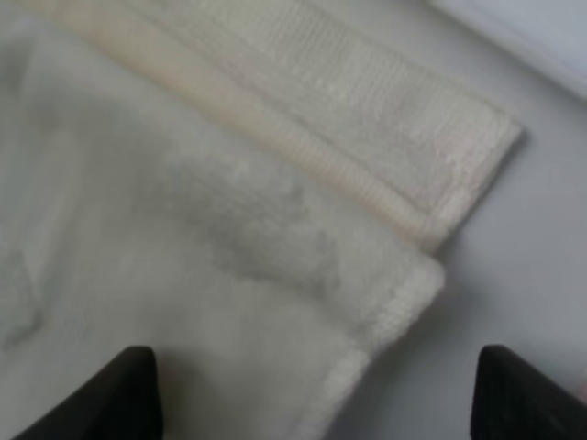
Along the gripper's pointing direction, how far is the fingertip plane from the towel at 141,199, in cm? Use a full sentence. Projected onto the approach axis, the distance from the fingertips to the towel at 141,199 comes to 0.8 cm.
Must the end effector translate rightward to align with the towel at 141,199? no
